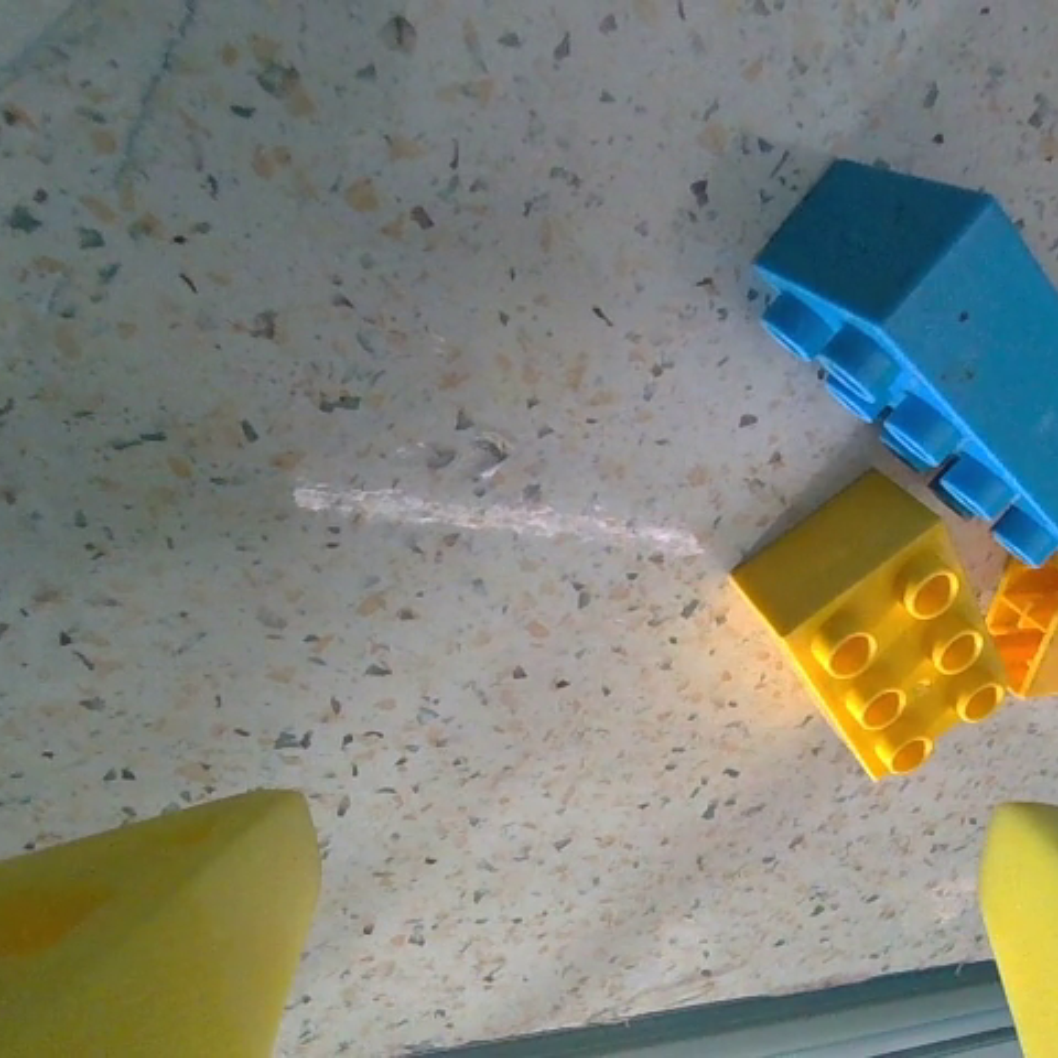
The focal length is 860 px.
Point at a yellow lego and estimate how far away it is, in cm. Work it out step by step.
Location: (862, 594)
Edges: (805, 679), (963, 573)
Size in the image = sqrt((963 - 805)**2 + (679 - 573)**2) = 190 px
Physical size ~ 3.0 cm
Depth = focal length * physical size / size in the image = 860 * 3.0 / 190 = 13.6 cm
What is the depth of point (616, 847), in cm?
17.4
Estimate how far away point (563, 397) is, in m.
0.12
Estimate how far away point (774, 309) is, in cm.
11.8
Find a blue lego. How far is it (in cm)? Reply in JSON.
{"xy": [907, 281], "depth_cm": 9.7}
